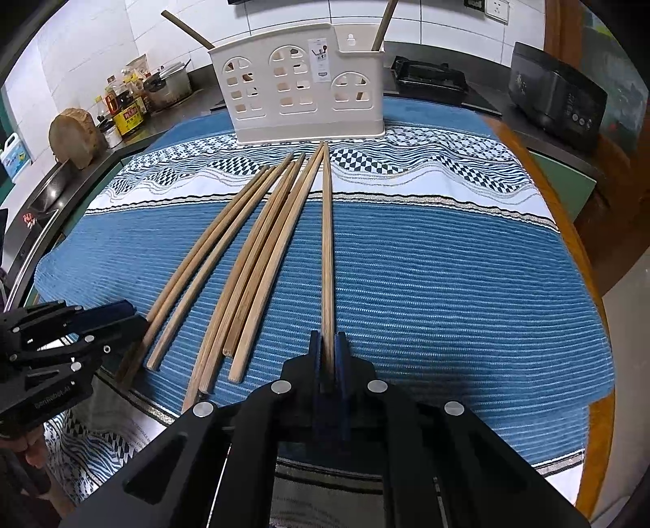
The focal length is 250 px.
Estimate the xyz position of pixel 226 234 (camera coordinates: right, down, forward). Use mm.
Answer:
(-77, -33, 184)

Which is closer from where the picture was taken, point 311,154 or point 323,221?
point 323,221

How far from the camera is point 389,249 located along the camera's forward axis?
0.16 m

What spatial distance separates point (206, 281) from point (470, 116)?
1.536 feet

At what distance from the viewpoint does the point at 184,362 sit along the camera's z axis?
13.4 centimetres

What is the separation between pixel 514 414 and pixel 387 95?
597 millimetres

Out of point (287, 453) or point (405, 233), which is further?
point (405, 233)

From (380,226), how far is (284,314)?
92 millimetres

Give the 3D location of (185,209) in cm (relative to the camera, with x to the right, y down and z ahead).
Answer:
(-14.1, -6.8, 22.0)

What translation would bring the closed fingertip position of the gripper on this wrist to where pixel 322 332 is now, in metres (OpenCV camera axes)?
(-0.002, -0.007, 0.004)

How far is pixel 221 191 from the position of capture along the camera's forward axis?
22.8 cm

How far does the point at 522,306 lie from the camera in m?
0.13

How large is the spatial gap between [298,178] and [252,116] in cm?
12.7

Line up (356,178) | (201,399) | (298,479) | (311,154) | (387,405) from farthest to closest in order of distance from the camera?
(311,154)
(356,178)
(201,399)
(298,479)
(387,405)

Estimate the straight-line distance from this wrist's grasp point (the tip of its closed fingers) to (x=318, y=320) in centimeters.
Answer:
1.8

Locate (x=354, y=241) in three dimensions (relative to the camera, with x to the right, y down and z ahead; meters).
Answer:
(0.021, -0.025, 0.171)

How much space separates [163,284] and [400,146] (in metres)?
0.27

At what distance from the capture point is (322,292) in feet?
0.49

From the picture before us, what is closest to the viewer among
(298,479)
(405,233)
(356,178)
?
(298,479)

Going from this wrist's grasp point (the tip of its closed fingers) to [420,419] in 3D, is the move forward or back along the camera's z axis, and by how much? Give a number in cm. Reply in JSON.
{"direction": "back", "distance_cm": 6.5}

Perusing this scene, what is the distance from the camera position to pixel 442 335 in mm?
128

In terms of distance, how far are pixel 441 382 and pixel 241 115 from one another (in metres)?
0.33

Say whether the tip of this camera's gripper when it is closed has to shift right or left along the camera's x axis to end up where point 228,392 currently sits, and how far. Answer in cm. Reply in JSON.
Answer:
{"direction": "left", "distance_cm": 5.5}

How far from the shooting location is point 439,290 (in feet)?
0.47

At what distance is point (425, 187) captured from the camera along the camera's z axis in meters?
0.20

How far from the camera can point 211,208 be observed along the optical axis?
21.3 cm
